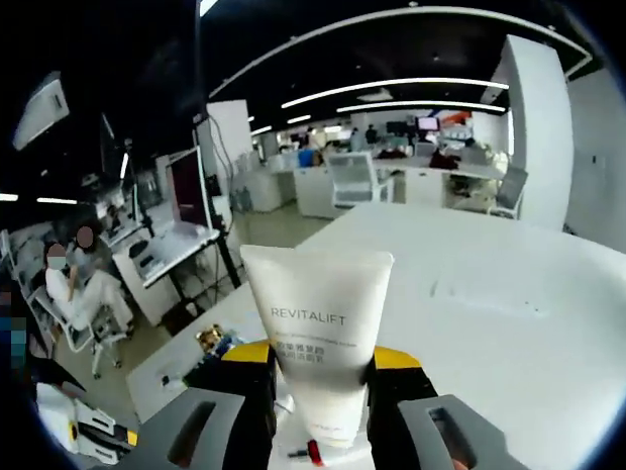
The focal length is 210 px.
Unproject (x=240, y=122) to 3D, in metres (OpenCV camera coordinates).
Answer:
(-1.525, -2.360, 3.876)

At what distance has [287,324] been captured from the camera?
0.081 meters

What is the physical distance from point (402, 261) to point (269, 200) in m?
3.229

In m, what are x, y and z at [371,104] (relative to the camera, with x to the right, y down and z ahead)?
(1.290, -3.030, 4.156)

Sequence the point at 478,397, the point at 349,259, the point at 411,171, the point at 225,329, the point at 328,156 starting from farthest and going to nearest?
1. the point at 411,171
2. the point at 328,156
3. the point at 225,329
4. the point at 478,397
5. the point at 349,259

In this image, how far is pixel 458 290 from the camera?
0.381 metres

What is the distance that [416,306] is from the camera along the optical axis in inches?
14.75

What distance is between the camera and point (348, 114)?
14.682 feet

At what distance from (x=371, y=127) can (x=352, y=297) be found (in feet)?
16.873

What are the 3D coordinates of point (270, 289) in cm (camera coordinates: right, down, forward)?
(-1.7, 2.1, 8.1)

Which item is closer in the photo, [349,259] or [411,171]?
[349,259]

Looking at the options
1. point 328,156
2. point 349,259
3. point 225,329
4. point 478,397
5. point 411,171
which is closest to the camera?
point 349,259

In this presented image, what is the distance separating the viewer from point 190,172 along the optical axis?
0.512 meters

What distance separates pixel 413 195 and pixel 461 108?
3.517 metres

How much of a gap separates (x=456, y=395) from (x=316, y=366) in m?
0.280

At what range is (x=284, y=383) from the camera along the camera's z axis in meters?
0.270

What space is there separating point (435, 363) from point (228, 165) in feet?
13.911

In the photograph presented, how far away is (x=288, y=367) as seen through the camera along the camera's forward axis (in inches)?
3.52

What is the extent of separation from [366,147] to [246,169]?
2.517m

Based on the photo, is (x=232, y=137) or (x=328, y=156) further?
(x=232, y=137)

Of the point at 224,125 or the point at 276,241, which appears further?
the point at 224,125

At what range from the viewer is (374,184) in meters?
1.729

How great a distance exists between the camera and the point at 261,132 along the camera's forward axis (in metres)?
4.727
